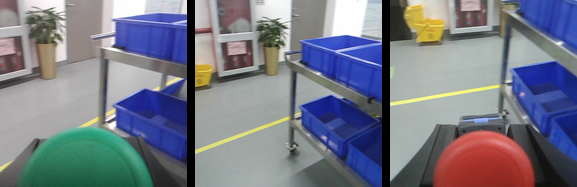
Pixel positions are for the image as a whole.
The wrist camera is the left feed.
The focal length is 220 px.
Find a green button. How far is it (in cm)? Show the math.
Pixel: (84, 177)
Edges: (23, 170), (147, 170)
Apparent span = 147 - 23 = 124 px
Actual span ≈ 4.2 cm
Depth = focal length × actual span / apparent span = 220 × 4.2 / 124 = 7.5 cm
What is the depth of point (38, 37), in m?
3.04
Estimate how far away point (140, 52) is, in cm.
109.1
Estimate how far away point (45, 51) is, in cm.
319.1
